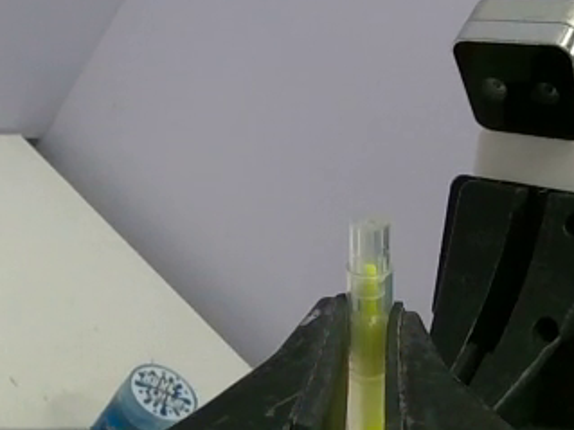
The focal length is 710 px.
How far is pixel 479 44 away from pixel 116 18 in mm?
789

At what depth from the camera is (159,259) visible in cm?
94.0

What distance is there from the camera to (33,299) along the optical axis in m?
0.703

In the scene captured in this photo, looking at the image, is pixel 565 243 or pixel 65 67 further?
pixel 65 67

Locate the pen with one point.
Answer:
(366, 420)

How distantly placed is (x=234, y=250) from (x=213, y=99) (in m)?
0.185

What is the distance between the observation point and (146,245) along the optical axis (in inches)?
37.29

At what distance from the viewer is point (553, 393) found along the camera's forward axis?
0.677ft

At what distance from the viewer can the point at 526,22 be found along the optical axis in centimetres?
21.5

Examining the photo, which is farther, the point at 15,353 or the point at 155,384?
the point at 15,353

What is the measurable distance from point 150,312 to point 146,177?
8.42 inches

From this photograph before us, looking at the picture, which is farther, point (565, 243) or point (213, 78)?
point (213, 78)

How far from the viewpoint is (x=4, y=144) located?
88.7 cm

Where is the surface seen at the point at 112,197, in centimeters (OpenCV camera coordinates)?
(-22.2, -2.2, 96.4)

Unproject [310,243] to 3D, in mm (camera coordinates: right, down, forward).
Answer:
(30, 34, 841)

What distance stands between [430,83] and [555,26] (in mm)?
562

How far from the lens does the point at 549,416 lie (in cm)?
20.7

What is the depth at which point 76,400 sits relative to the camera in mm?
633
